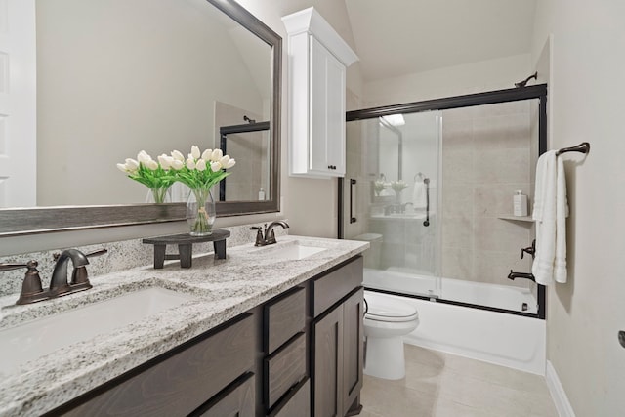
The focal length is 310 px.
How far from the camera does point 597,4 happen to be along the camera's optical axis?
4.14 feet

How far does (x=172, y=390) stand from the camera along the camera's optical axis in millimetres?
621

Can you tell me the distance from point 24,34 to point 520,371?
9.71ft

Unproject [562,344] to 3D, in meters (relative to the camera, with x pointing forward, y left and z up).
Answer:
(1.73, -1.38, -0.75)

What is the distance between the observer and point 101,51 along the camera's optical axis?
41.4 inches

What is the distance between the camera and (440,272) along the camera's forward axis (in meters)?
2.80

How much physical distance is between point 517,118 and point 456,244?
1.30 metres

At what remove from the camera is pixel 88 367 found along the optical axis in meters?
0.49

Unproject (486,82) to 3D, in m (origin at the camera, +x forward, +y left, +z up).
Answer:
(3.03, -1.69, 1.22)

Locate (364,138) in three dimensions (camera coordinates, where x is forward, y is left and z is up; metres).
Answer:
(3.04, -0.51, 0.68)

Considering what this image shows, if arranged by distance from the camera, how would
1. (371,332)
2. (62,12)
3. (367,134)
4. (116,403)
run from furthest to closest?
1. (367,134)
2. (371,332)
3. (62,12)
4. (116,403)

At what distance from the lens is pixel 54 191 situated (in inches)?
37.0

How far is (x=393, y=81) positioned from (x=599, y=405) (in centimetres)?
311

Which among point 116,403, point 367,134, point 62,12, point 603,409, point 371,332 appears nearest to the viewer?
point 116,403

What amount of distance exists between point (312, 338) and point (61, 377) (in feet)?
2.75

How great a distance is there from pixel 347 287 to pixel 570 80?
1.59m

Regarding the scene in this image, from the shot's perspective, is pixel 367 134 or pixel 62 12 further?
pixel 367 134

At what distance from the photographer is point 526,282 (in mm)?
2875

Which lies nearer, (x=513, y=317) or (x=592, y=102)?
(x=592, y=102)

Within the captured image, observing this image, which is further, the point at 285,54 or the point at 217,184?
the point at 285,54

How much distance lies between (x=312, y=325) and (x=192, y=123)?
3.29 ft

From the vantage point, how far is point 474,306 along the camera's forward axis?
2377 mm

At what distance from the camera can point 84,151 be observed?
40.1 inches
